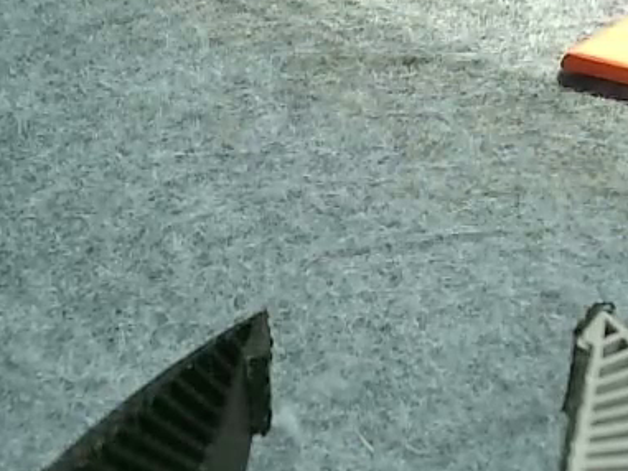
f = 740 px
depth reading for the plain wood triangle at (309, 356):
plain wood triangle not visible
bare grey worktop position in the image:
(32, 76)
